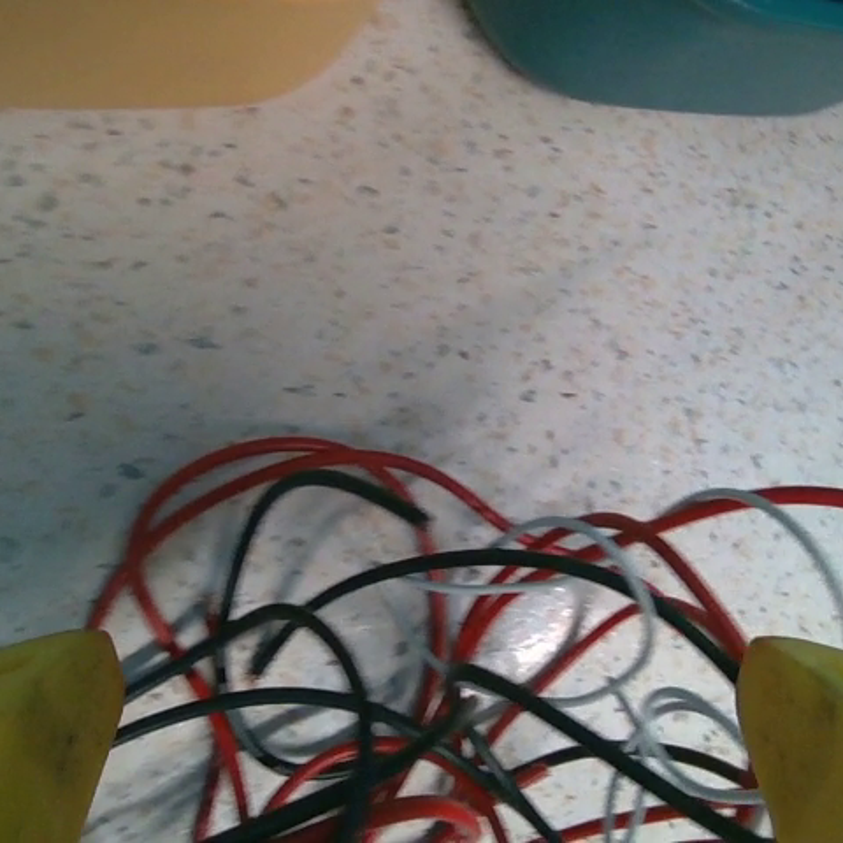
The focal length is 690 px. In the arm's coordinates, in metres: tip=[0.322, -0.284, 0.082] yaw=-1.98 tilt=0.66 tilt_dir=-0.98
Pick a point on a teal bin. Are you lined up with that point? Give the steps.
Teal bin: pixel (712, 57)
Spot straight below the gripper: (315, 590)
Offset right in the image ≈ 0.076 m
Offset up in the image ≈ 0.117 m
Image right, in the arm's axes = (cos(yaw), sin(yaw)) = (cos(-1.98), sin(-1.98)) = (-0.398, -0.917)
Image up, in the arm's axes = (-sin(yaw), cos(yaw)) = (0.917, -0.398)
Move = offset right * image right + offset up * image up = 0.076 * (-0.398, -0.917) + 0.117 * (0.917, -0.398) = (0.077, -0.116) m
Target = tip + move = (0.322, -0.284) + (0.077, -0.116) = (0.399, -0.400) m
Distance to move = sqrt(0.077^2 + (-0.116)^2) = 0.139 m
Lined up (within 0.02 m)? 0.139 >= 0.02, so no
